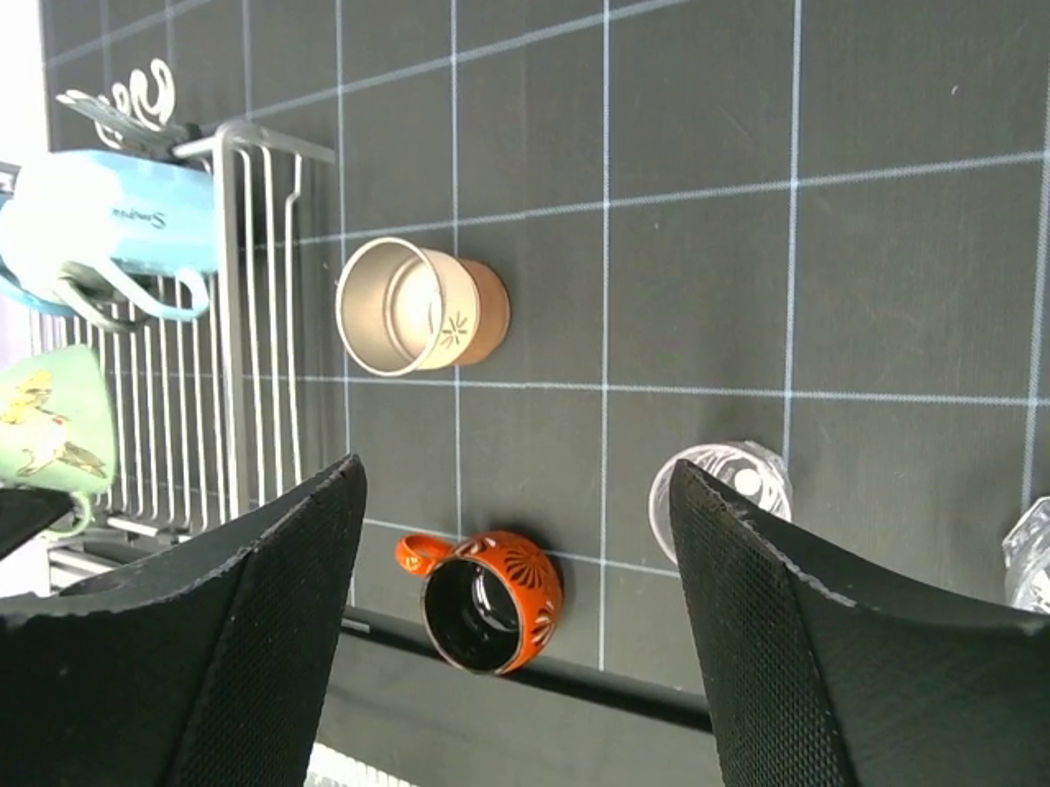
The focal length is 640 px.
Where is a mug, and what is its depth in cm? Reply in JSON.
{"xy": [95, 220], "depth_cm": 40.5}
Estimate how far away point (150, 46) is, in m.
0.585
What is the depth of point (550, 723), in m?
0.422
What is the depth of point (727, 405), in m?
0.354
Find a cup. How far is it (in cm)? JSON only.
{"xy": [476, 599], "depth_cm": 41.6}
